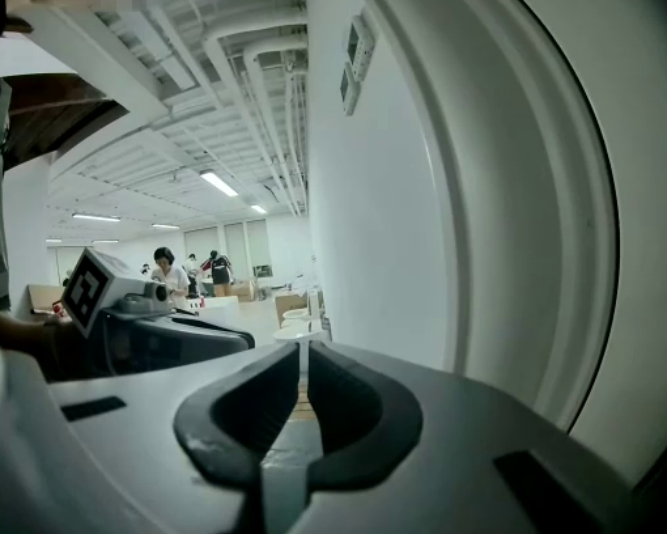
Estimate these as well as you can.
### Does point (423, 190) lie farther from the camera than point (304, 225)? Return a boolean.
false

### Depth to point (348, 204), please. A rough figure will do. Write numbers in words.
sixty-one centimetres

### Looking at this photo, is point (428, 83) or point (187, 248) farther from where the picture was taken?
point (187, 248)

### How far does the camera sit from point (361, 270)? A rough figure will do. Write numbers in words.
fifty-seven centimetres

### Find the distance between point (152, 127) and the camera. A rough figure will do. Write numbers in words.
one hundred one centimetres

### Give an estimate of the distance between point (152, 127) and point (423, 190). A rough figure will do. Write numbers in words.
two hundred eleven centimetres

### Please compute the straight-line distance between point (304, 225) and point (361, 270). A rough figure will do. Write numbers in words.
three hundred seventy-seven centimetres

